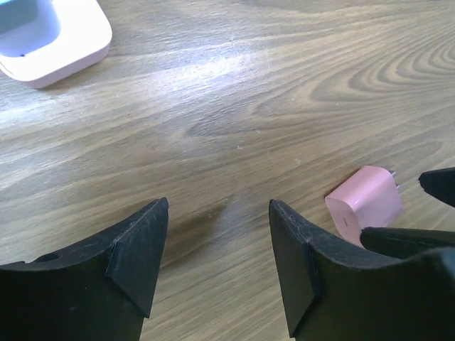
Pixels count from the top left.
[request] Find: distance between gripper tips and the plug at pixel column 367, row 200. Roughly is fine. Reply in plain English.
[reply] The gap from the gripper tips to the plug at pixel column 367, row 200 is around 0.11 meters.
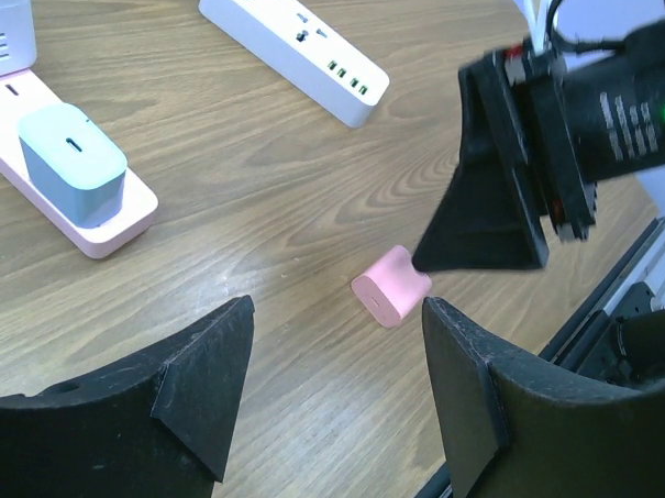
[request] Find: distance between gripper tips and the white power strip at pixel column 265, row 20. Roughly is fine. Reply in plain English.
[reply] The gap from the gripper tips to the white power strip at pixel column 265, row 20 is around 0.27 meters.
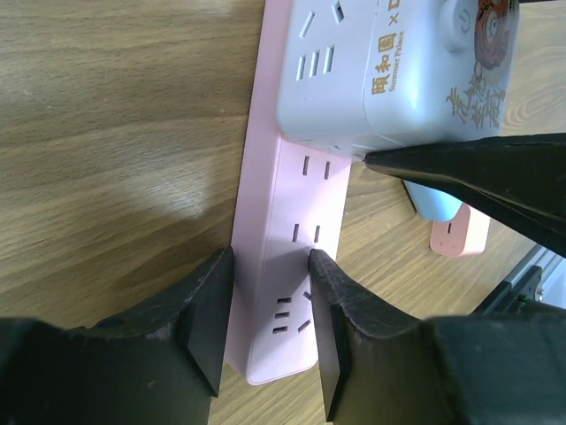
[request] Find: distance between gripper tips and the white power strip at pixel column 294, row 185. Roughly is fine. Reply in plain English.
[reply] The gap from the gripper tips to the white power strip at pixel column 294, row 185 is around 0.03 meters.
